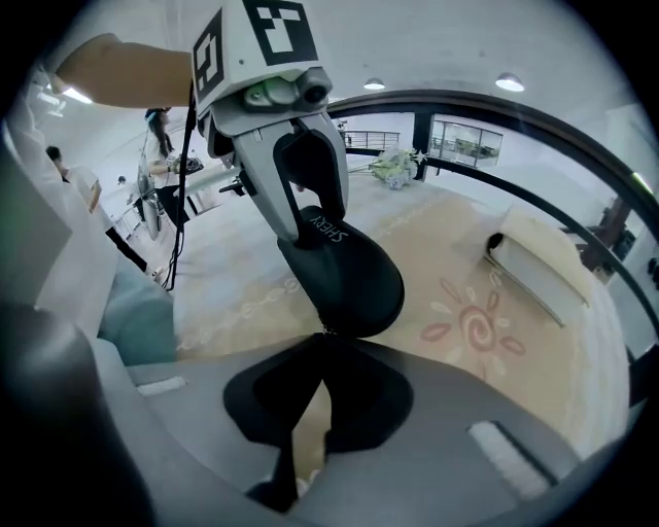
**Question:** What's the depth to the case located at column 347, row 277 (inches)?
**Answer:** about 3.9 inches

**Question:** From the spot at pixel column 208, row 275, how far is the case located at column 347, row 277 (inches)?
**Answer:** about 7.4 inches

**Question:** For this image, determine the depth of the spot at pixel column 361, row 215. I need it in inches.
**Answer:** about 9.9 inches

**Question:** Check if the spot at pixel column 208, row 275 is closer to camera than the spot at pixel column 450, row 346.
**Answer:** nope

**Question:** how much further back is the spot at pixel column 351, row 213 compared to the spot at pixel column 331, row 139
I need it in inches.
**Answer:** about 5.3 inches

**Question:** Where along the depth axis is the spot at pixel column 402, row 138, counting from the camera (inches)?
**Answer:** about 162.5 inches

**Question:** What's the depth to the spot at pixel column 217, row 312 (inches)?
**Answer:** about 5.3 inches

